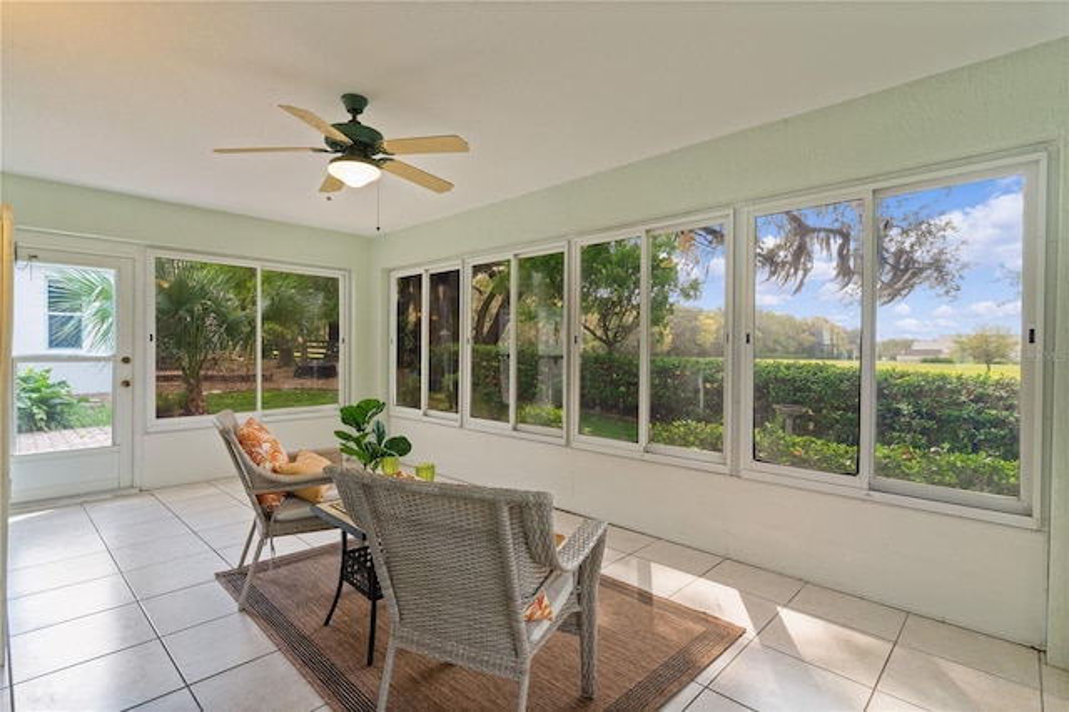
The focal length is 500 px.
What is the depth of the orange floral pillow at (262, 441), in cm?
272.5
